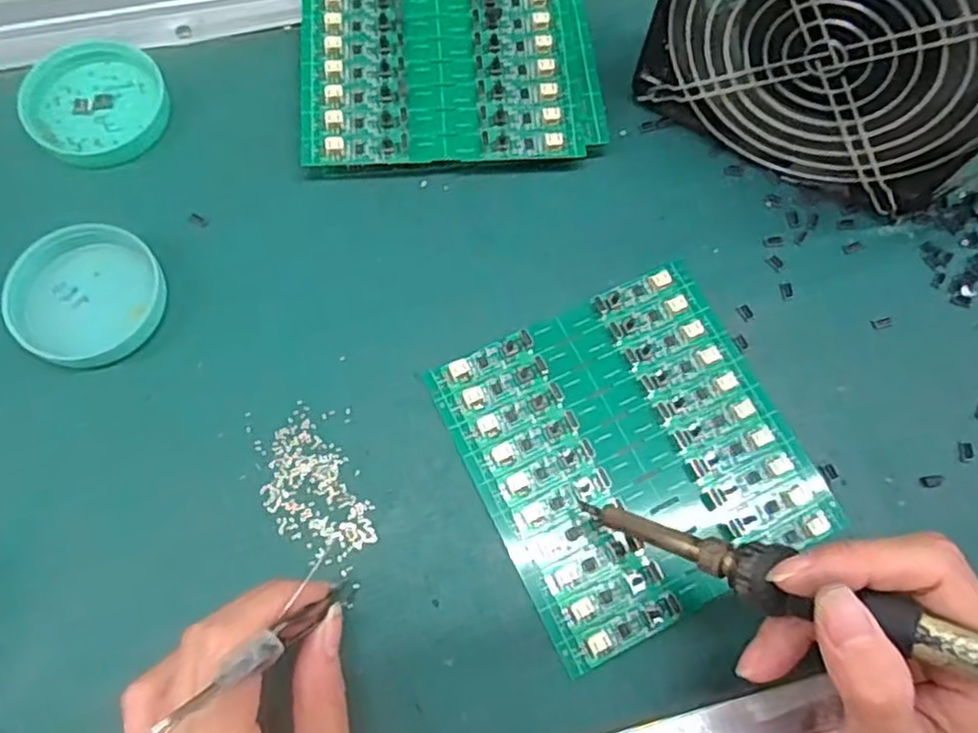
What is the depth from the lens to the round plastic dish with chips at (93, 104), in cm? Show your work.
Opposite edges: (16, 104), (170, 104)
Real span across the view ≈ 7.6 cm
Span in pixels = 170 - 16 = 154 px
Focal length ≈ 730 px
Depth = focal length · real span / span in pixels = 730 · 7.6 / 154 = 36.0 cm
